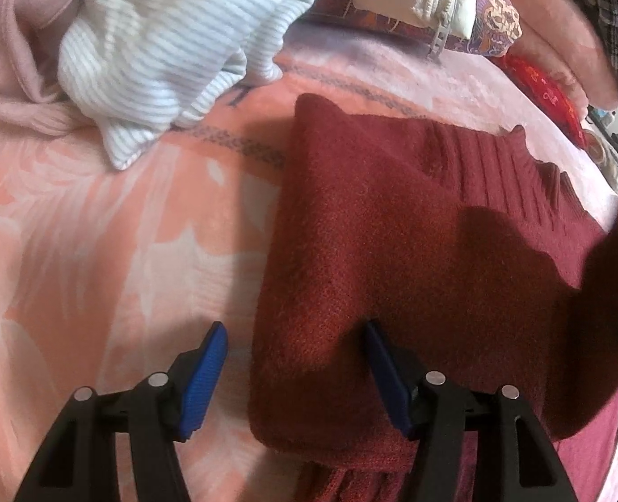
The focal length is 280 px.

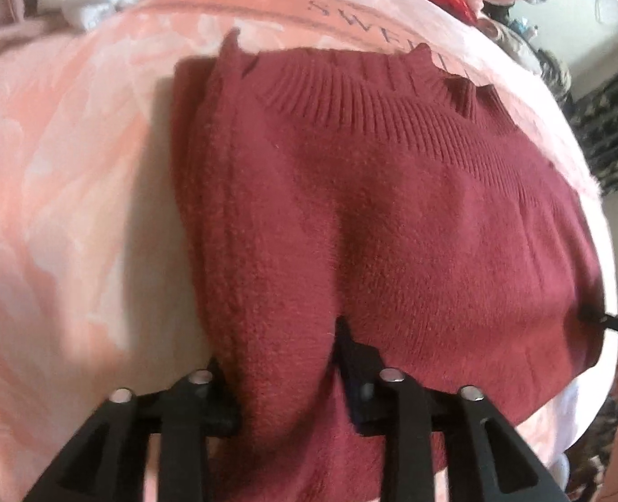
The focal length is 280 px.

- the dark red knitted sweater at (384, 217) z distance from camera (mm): 125
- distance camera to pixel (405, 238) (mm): 125
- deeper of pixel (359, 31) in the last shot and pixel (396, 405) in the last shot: pixel (359, 31) in the last shot
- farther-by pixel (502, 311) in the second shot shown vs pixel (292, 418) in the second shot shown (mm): 63
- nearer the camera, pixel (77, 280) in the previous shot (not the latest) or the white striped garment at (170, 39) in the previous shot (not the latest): white striped garment at (170, 39) in the previous shot (not the latest)
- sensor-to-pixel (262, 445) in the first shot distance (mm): 98
